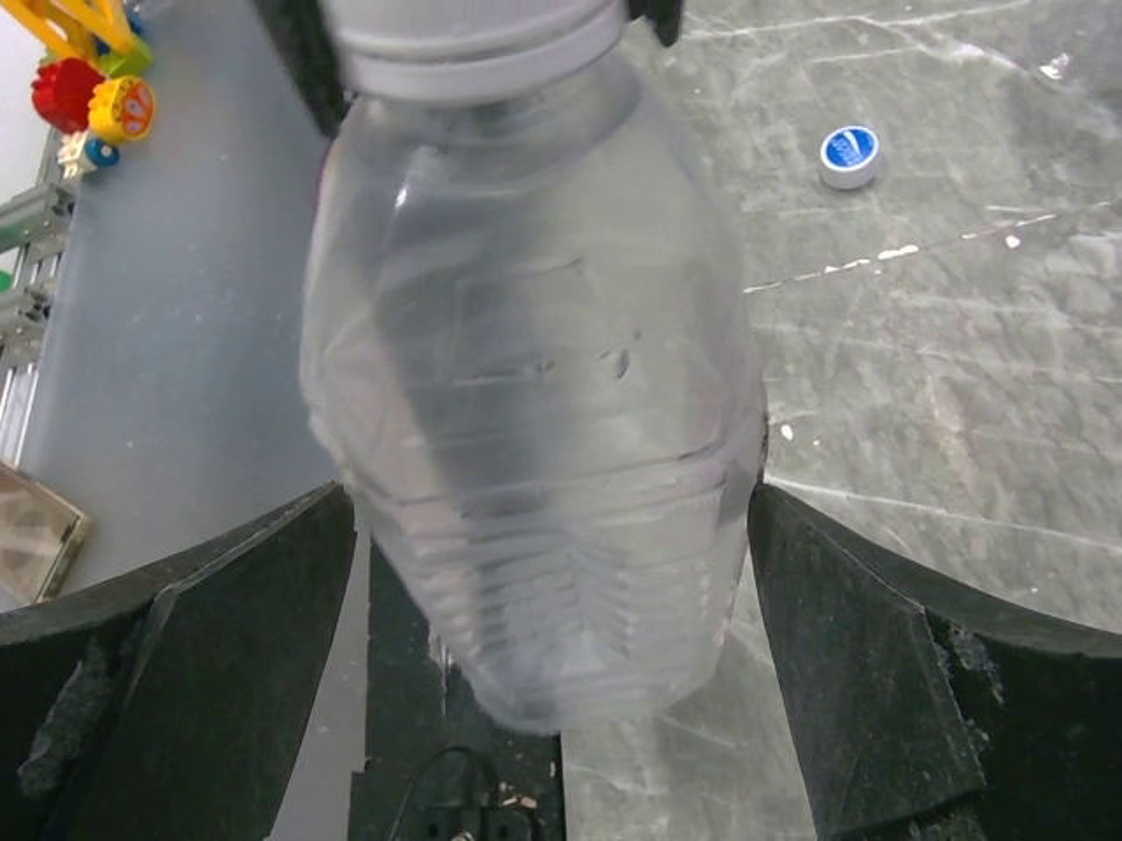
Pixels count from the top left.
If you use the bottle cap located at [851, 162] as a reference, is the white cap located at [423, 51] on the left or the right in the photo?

Left

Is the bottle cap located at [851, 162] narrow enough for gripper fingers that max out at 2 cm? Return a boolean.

False

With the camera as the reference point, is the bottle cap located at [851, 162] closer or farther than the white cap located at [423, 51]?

Farther

